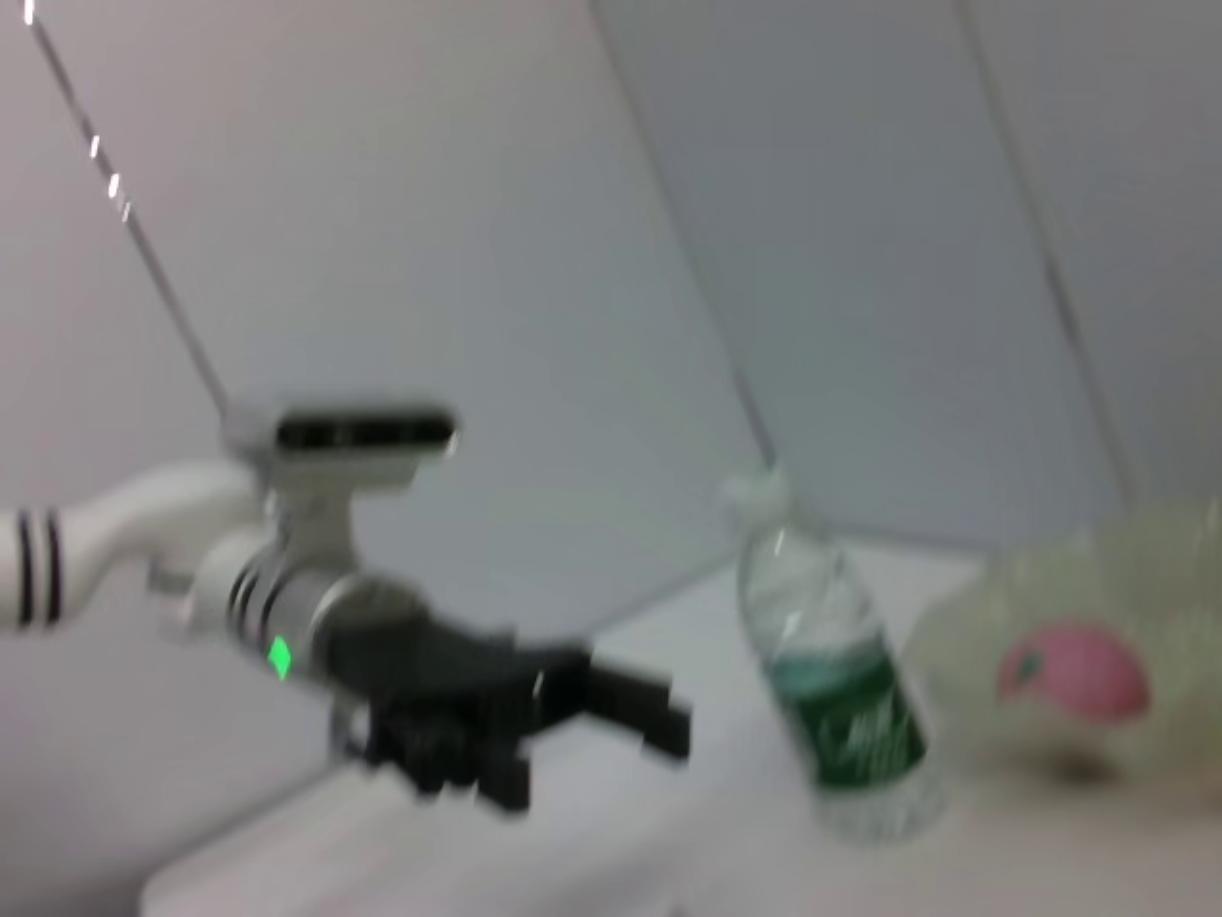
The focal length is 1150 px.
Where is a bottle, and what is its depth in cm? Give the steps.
Location: (812, 625)
Edge pixels: (754, 478), (899, 840)
Apparent span = √((899 − 754)² + (840 − 478)²) = 390 px
Physical span ≈ 17.8 cm
Distance = focal length × physical span / apparent span = 1150 × 17.8 / 390 = 52.5 cm
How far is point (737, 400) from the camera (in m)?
1.03
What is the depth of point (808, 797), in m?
0.59
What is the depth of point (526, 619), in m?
0.96
